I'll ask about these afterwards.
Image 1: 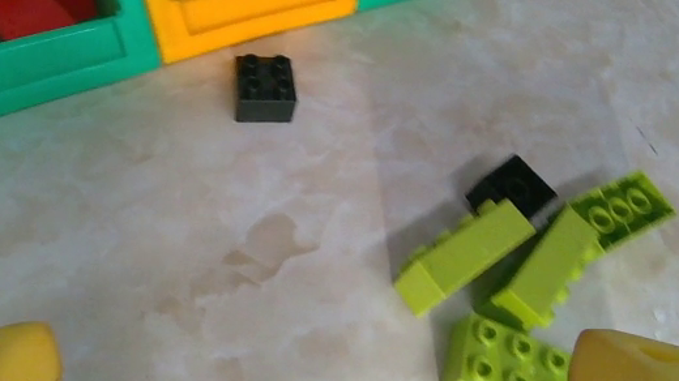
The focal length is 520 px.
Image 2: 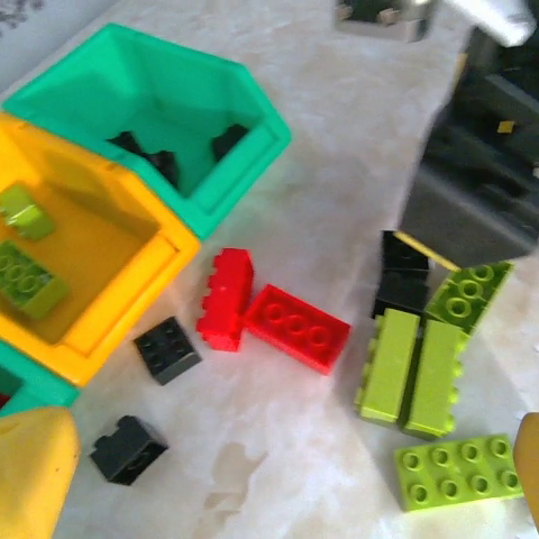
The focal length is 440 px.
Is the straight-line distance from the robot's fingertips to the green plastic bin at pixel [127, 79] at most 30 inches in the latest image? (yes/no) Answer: Yes
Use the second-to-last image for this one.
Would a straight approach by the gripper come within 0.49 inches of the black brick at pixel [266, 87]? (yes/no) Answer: No
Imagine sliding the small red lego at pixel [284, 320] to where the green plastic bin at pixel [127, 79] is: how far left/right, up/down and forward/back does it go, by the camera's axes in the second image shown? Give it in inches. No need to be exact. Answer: Left by 6 inches; up by 8 inches; forward by 4 inches
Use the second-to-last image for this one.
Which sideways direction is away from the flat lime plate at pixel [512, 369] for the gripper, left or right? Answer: Left
